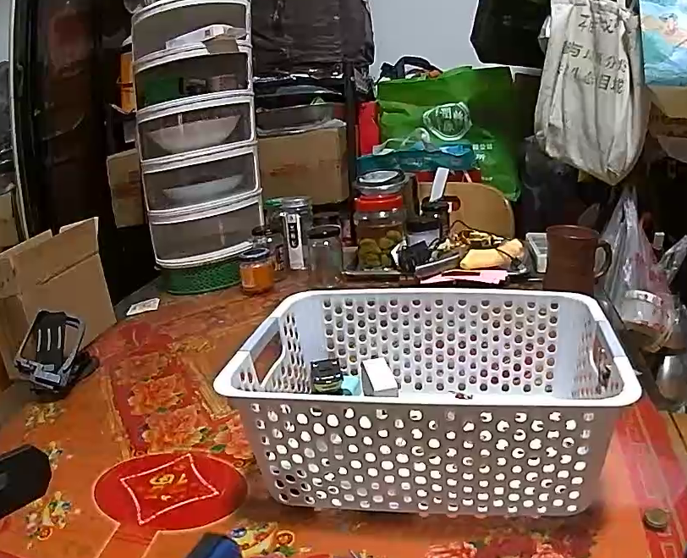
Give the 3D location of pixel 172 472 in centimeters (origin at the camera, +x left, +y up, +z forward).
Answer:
(18.5, -18.8, 49.5)

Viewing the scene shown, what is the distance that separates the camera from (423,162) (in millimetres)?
1409

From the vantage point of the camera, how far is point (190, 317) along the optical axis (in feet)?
3.01

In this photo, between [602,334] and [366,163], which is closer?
[602,334]

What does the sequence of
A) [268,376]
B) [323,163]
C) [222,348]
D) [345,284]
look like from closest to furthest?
1. [268,376]
2. [222,348]
3. [345,284]
4. [323,163]

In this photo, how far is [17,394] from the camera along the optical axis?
0.72 metres

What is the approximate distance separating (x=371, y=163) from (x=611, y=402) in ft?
4.06

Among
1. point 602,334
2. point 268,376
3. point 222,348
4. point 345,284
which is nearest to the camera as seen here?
point 602,334

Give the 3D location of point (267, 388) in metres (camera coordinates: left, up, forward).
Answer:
(0.069, -0.094, 0.456)

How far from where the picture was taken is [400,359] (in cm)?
55.4

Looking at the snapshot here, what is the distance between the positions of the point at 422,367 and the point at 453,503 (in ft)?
0.65

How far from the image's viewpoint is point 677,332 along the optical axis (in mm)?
1000

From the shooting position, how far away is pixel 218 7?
90.1 centimetres

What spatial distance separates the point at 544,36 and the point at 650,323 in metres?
0.68

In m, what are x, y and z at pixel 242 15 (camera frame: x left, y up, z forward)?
(0.225, 0.533, 0.948)

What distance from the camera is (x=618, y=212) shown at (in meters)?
1.04

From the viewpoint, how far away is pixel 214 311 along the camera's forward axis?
3.037ft

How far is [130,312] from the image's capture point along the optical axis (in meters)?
0.98

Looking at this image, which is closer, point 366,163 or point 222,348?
point 222,348

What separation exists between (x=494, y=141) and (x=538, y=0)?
1.437 ft

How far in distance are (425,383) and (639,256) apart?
0.71 metres

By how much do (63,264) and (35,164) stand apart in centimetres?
64.8

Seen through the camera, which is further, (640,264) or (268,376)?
(640,264)
